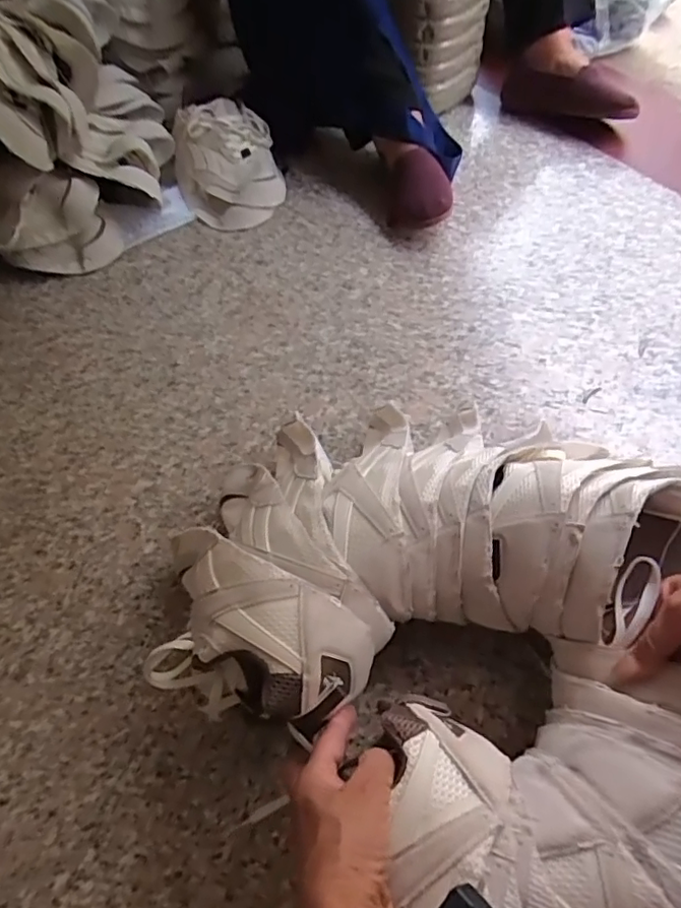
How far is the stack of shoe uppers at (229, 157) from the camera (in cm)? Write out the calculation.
Edges: (229, 98), (229, 231)
Real size ≈ 20.5 cm
Size in pixels = 231 - 98 = 133 px
Focal length ≈ 580 px
Depth = focal length × real size / size in pixels = 580 × 20.5 / 133 = 89.4 cm
